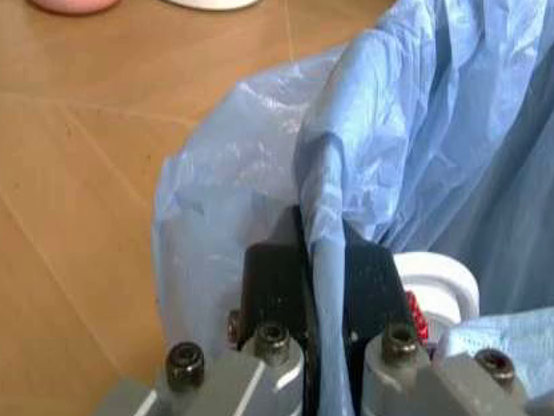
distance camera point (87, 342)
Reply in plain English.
Approximately 48.4 centimetres.

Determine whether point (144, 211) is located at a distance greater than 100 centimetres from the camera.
No

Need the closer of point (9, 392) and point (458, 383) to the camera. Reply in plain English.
Point (458, 383) sits closer.

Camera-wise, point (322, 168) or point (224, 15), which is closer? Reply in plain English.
It looks like point (322, 168) is nearer.

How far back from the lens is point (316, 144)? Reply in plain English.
Close to 13.0 centimetres.

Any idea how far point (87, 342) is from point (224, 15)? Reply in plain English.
About 68.1 centimetres, straight-line.

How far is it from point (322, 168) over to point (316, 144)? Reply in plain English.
My estimate is 0.9 centimetres.

